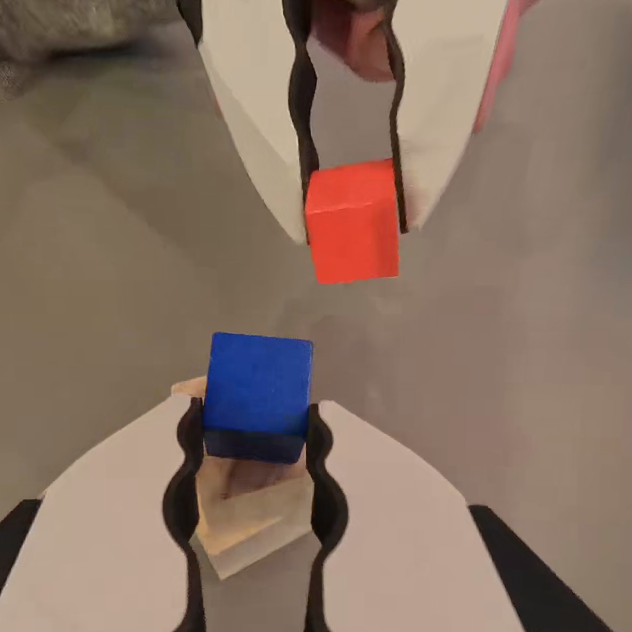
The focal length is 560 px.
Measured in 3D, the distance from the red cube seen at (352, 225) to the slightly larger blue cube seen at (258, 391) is 44 millimeters.
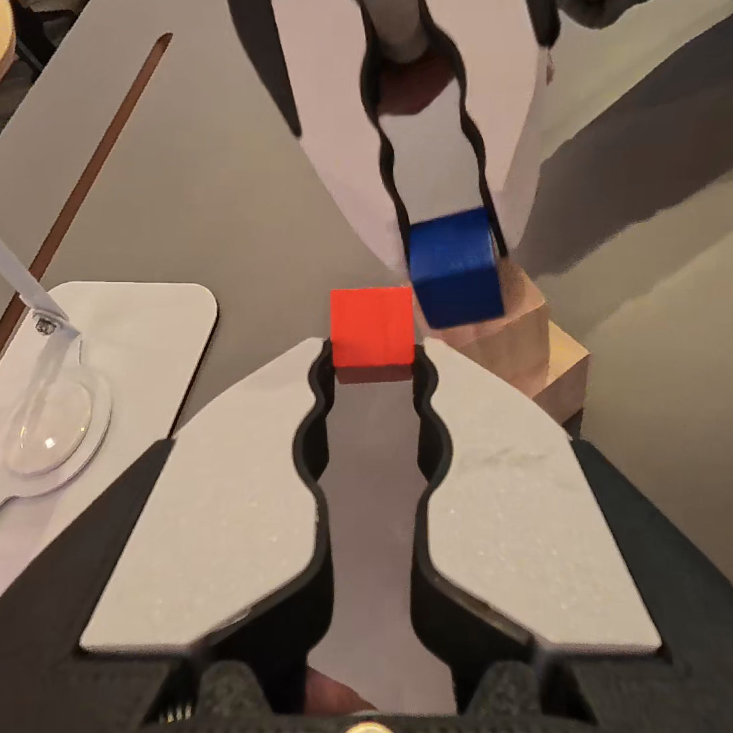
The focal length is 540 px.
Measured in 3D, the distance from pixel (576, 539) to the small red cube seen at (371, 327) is 71 millimeters.
